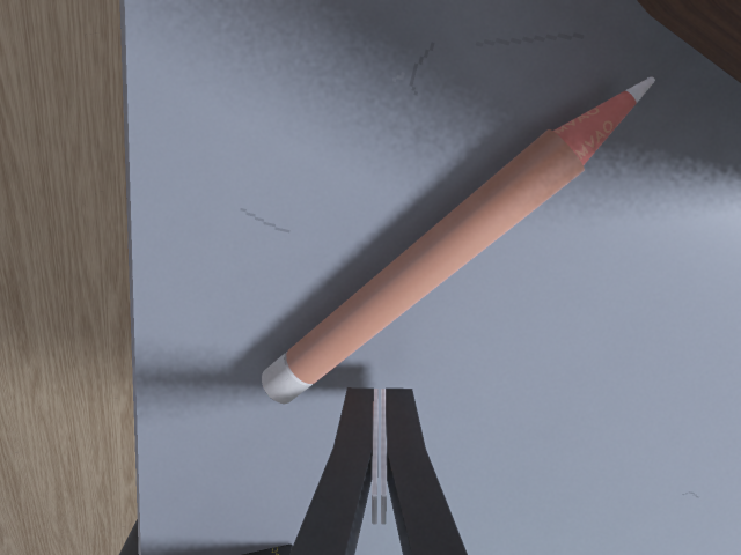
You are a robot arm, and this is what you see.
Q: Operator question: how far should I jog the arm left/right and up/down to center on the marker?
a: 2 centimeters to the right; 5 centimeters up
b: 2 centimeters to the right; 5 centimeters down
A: a
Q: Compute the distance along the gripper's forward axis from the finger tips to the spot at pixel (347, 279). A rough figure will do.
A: 1 centimeter
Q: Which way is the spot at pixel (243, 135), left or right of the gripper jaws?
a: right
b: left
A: b
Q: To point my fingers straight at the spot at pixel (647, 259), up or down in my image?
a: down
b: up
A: b
